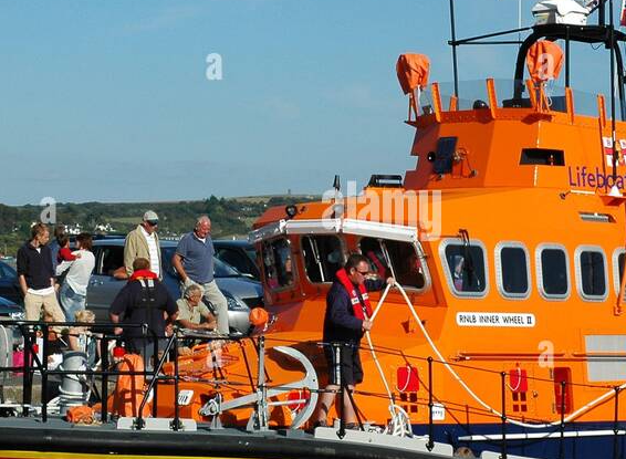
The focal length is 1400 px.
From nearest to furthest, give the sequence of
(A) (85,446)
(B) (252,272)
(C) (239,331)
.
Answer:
(A) (85,446), (C) (239,331), (B) (252,272)

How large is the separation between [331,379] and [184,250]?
15.4 feet

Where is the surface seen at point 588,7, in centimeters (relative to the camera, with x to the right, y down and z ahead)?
(272, -219, 1374)

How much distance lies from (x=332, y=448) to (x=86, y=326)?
2065 millimetres

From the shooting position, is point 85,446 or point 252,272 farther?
point 252,272

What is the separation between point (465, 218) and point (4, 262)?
14986 millimetres

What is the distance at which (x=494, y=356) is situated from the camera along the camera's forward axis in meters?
11.8

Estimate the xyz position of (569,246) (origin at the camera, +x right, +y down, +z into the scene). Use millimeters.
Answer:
(2250, 145, 12209)

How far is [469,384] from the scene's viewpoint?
11749 mm

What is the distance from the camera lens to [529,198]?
1227 cm

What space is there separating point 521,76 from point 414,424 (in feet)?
12.9

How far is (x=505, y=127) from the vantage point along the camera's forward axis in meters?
12.7

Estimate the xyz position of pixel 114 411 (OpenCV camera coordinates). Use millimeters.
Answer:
(-1583, 1459, 11239)

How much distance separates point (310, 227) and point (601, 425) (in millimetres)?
3111

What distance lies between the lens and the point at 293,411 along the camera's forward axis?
37.2 ft

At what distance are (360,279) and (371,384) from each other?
0.90m

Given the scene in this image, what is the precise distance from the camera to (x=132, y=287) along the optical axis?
1153 cm

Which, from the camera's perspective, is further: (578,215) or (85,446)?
(578,215)

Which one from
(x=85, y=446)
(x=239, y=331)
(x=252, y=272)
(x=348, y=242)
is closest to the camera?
(x=85, y=446)

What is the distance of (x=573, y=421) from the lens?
12.1 m

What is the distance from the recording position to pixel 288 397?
1136 cm

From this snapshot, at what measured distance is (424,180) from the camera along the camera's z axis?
42.9 ft

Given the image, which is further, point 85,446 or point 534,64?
point 534,64
